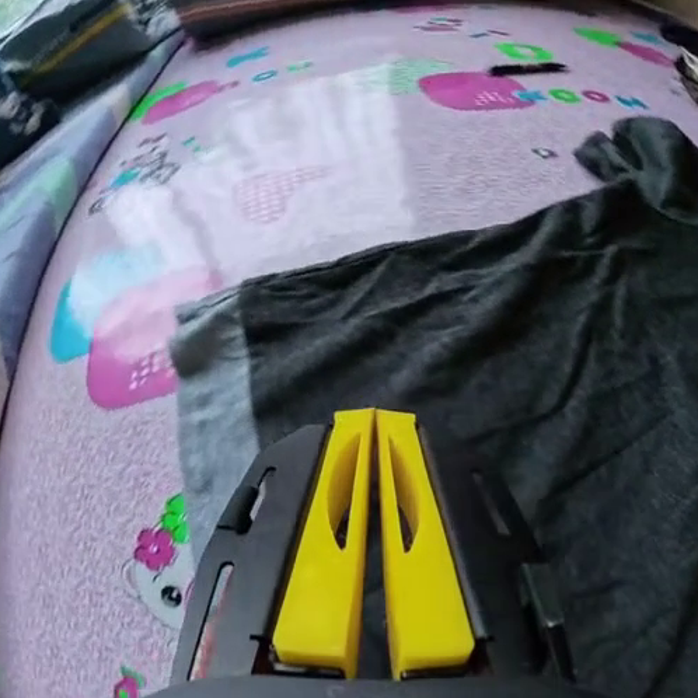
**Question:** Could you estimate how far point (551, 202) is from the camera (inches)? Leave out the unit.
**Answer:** 12.7

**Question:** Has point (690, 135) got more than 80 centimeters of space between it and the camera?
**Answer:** no

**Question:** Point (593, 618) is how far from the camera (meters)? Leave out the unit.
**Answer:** 0.166

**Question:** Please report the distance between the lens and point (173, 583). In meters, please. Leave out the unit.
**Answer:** 0.210

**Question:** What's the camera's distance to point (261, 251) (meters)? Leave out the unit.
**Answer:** 0.345

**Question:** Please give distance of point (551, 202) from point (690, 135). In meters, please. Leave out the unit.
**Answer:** 0.337

